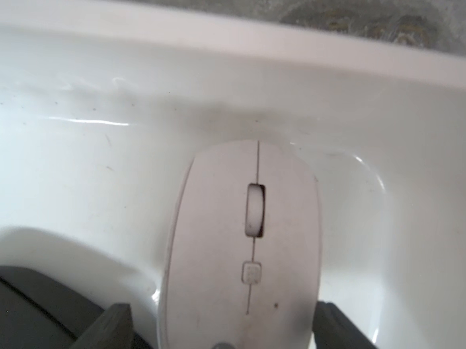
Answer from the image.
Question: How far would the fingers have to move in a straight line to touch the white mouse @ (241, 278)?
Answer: 2.2 cm

